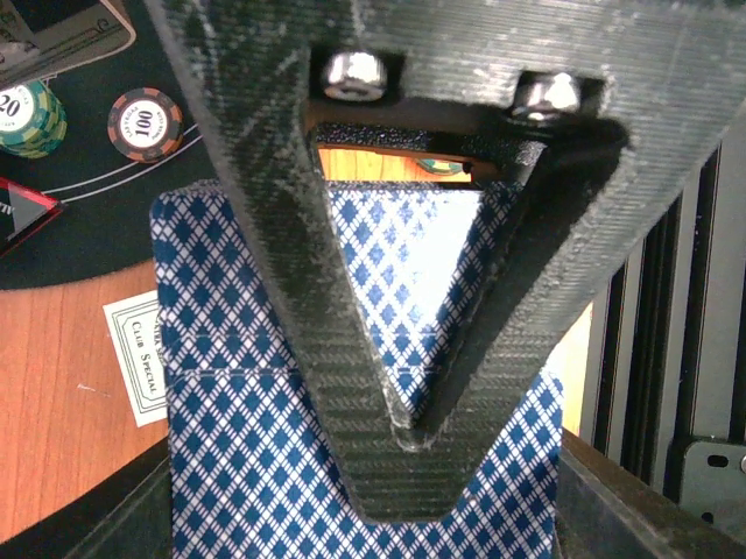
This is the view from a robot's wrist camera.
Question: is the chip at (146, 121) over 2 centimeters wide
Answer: Yep

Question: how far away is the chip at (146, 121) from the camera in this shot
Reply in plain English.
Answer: The chip at (146, 121) lies at roughly 245 millimeters from the camera.

